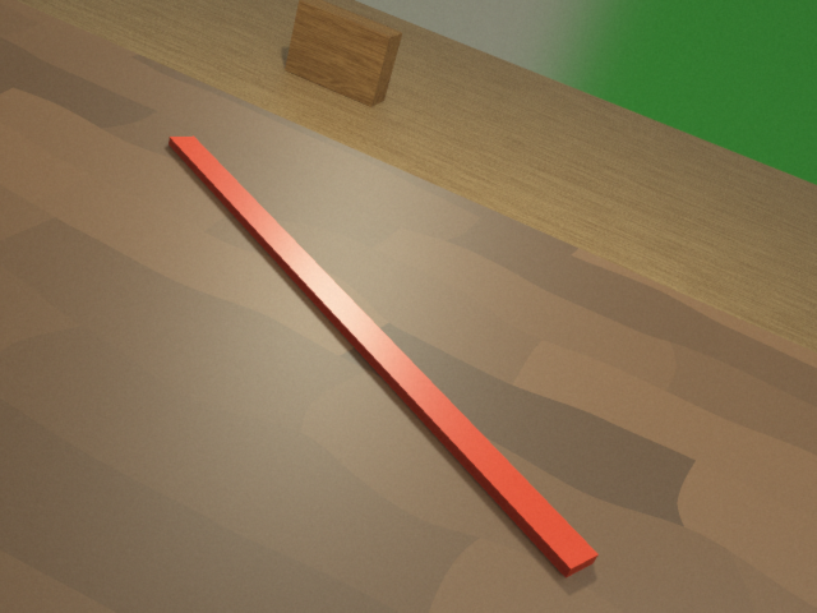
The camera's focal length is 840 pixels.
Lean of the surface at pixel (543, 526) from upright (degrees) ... 89
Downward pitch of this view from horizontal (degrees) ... 31
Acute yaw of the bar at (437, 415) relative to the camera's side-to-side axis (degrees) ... 53
